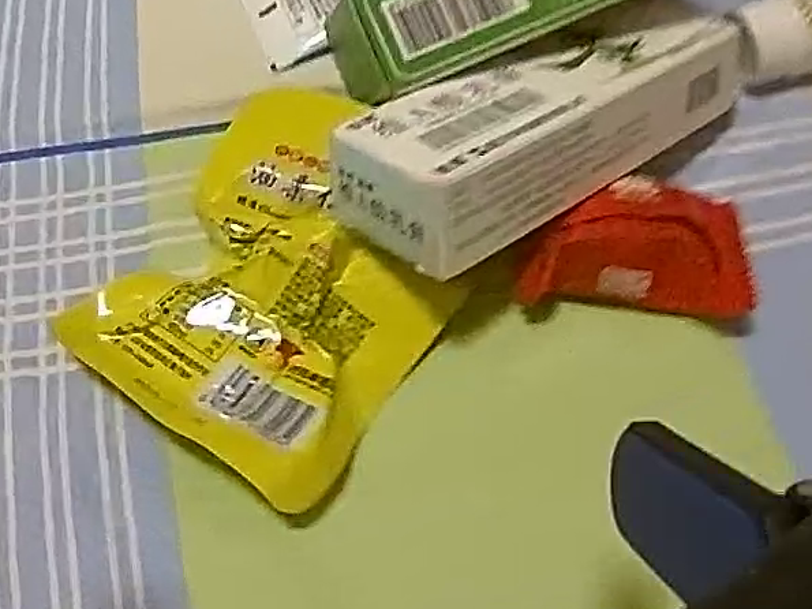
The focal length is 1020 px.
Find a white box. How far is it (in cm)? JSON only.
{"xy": [453, 170], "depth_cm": 22.5}
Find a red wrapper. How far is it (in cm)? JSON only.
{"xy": [643, 243], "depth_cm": 24.8}
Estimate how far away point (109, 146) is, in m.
0.308
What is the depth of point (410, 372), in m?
0.255
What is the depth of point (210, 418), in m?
0.237
